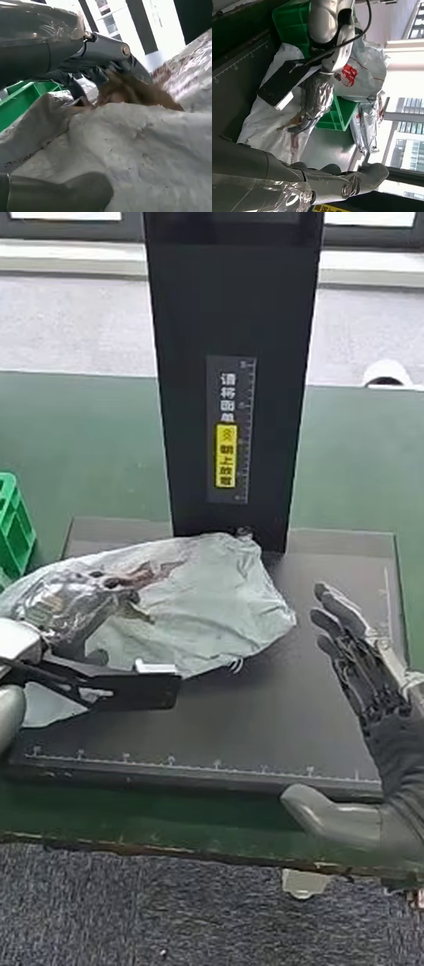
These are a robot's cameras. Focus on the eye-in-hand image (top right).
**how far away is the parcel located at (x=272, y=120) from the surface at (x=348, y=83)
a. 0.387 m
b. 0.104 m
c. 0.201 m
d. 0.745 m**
a. 0.387 m

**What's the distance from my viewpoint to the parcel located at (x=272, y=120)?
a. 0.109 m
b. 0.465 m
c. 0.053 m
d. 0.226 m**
b. 0.465 m

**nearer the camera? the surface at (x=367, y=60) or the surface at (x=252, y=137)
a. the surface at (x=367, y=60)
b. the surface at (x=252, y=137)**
b. the surface at (x=252, y=137)

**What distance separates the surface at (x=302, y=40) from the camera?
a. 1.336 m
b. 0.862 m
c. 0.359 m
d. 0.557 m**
d. 0.557 m

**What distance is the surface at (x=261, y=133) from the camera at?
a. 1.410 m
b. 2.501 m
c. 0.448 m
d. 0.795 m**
c. 0.448 m

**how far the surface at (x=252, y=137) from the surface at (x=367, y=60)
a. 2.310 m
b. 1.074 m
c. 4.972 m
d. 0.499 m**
d. 0.499 m

